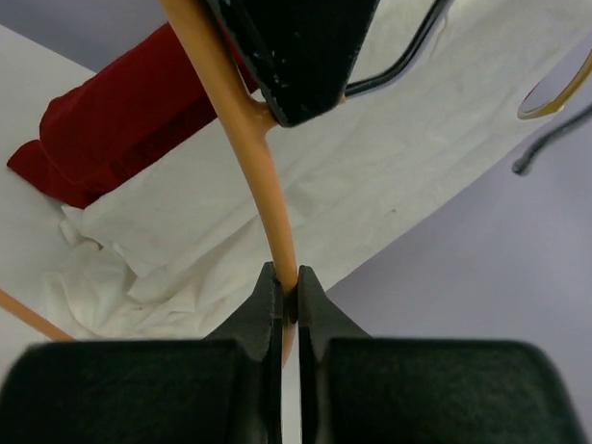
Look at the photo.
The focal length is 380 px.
the point at [519, 203] depth estimate: 19.2 in.
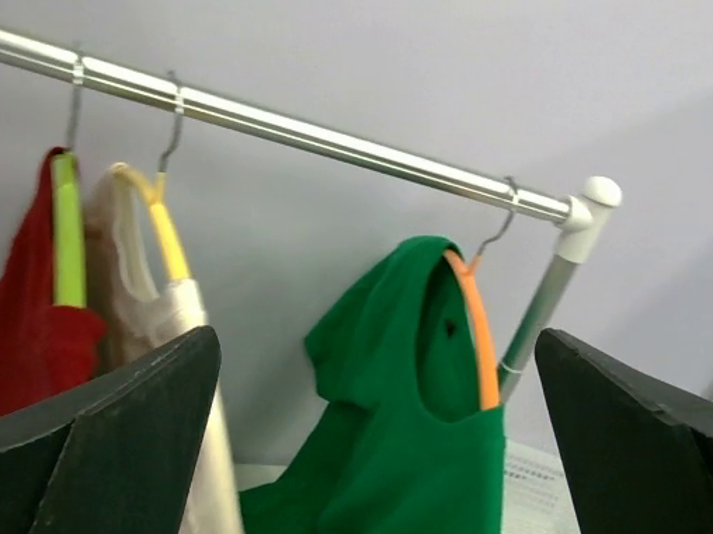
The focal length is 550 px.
the point at [270, 447] depth estimate: 30.6 in.
